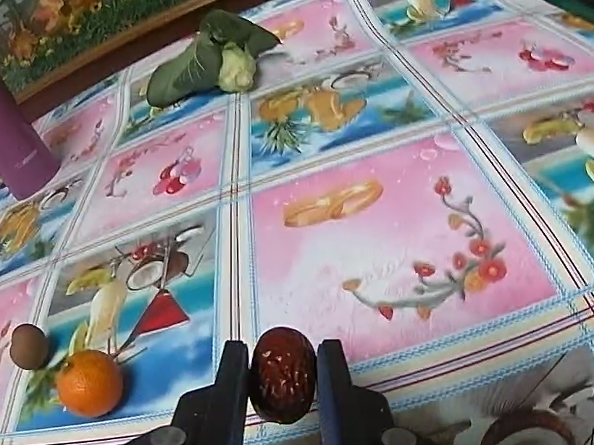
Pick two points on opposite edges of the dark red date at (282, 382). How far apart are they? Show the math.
Real size ≈ 2.7 cm
Endpoints: (278, 423), (289, 327)
Size in pixels = √((289 − 278)² + (423 − 327)²) = 97 px
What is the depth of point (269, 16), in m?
0.46
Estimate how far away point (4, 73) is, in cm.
122.7
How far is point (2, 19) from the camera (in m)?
1.11
